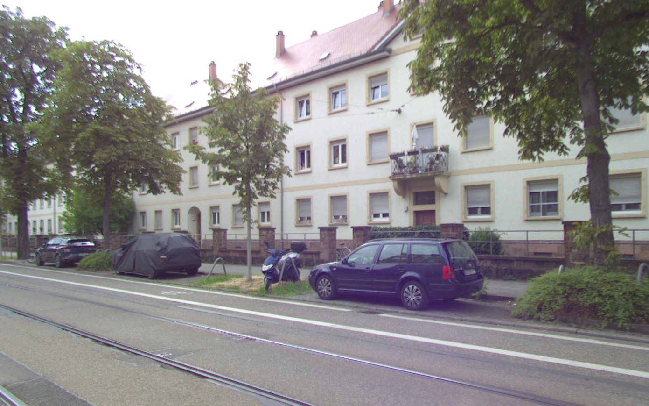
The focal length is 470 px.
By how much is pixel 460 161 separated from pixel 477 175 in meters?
1.07

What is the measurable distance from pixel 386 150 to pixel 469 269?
14.9 metres

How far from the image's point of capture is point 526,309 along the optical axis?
8171 mm

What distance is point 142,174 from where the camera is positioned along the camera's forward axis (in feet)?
72.7

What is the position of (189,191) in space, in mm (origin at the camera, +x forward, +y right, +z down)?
(35747, -10211, -828)

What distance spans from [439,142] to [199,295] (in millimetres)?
13248

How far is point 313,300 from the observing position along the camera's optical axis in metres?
11.7

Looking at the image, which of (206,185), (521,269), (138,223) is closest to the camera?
(521,269)

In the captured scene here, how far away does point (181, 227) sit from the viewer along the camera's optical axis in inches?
1435

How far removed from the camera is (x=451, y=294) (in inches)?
357

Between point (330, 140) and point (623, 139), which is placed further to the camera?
point (330, 140)

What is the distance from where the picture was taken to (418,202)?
22.7 m

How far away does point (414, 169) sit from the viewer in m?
21.8

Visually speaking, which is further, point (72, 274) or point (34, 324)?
point (72, 274)

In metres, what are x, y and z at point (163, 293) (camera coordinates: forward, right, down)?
(13.42, -4.62, 2.53)

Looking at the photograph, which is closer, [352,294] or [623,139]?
[352,294]

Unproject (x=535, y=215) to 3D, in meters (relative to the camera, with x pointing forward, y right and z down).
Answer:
(18.54, 8.52, 0.47)

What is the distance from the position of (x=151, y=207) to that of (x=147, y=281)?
23841mm

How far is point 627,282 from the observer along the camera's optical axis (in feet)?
24.8

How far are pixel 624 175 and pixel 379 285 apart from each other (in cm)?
1165

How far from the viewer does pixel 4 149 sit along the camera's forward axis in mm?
30242

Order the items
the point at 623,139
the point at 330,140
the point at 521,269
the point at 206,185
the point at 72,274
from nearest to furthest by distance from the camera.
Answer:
the point at 521,269 < the point at 623,139 < the point at 72,274 < the point at 330,140 < the point at 206,185

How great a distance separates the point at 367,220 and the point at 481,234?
26.3 ft
